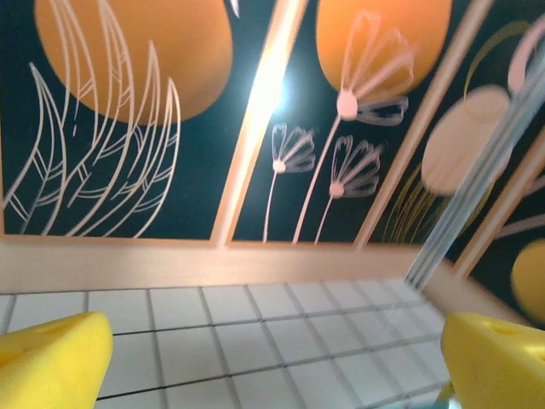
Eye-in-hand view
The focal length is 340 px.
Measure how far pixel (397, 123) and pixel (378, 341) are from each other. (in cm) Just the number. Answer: 44.3
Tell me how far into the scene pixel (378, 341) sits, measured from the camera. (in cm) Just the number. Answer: 69.4
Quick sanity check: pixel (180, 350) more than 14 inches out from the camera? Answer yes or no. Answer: yes
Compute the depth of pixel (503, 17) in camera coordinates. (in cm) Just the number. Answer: 62.5
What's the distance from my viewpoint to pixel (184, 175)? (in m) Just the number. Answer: 0.540
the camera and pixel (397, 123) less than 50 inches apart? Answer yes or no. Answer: yes
